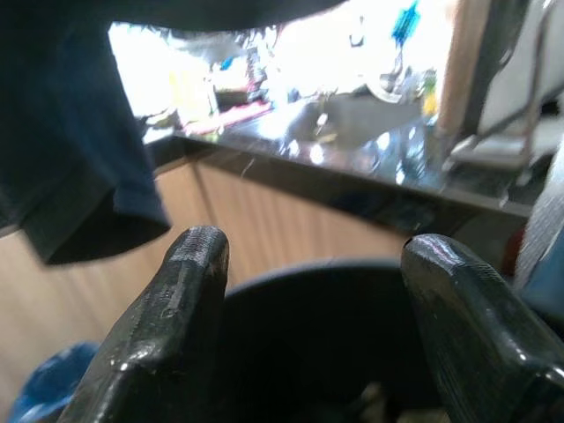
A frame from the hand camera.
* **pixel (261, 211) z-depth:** 0.934 m.
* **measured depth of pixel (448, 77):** 0.432 m.
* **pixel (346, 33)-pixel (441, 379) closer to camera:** Pixel (441, 379).
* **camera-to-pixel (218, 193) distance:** 1.089 m.
